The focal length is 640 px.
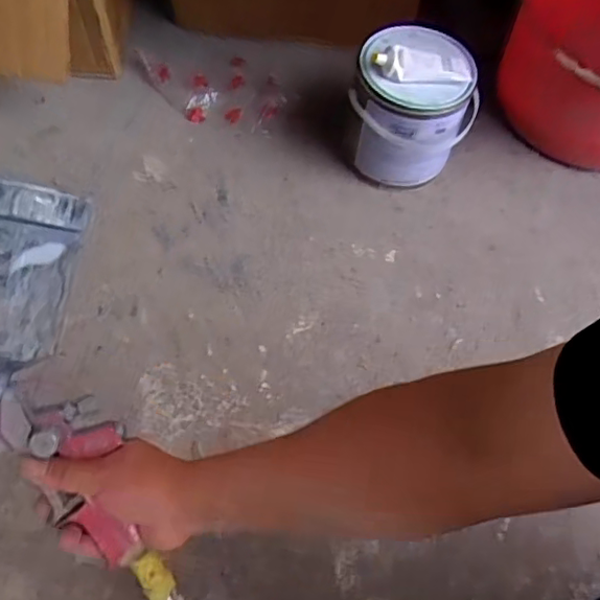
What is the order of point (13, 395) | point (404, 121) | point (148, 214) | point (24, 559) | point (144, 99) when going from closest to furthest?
1. point (13, 395)
2. point (24, 559)
3. point (404, 121)
4. point (148, 214)
5. point (144, 99)

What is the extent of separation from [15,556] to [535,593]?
555 millimetres

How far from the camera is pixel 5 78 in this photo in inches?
36.62

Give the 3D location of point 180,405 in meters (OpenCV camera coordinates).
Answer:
(-0.140, 0.123, 0.753)

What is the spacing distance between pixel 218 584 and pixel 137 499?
24.8 centimetres

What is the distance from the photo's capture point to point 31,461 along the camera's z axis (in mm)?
462

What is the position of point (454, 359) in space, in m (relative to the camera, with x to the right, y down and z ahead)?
(0.194, 0.074, 0.807)

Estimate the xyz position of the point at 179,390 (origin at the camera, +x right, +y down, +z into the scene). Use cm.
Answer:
(-14.3, 10.7, 76.2)

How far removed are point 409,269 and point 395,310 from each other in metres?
0.062

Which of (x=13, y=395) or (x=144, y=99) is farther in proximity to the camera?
(x=144, y=99)

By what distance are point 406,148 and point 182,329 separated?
379mm

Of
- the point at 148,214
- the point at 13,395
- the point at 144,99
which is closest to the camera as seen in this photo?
the point at 13,395

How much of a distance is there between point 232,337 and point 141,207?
9.91 inches

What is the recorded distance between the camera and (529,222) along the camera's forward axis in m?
0.963

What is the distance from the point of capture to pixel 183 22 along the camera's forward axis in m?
1.092

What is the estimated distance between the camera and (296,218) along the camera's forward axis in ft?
2.985

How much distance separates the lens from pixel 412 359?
0.796m

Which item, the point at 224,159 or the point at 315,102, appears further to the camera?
the point at 315,102

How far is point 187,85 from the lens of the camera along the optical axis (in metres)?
1.016

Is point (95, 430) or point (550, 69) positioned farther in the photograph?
point (550, 69)

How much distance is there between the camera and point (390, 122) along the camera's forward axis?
0.821 metres

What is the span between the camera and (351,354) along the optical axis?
2.652 feet

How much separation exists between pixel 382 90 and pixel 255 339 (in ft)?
1.171
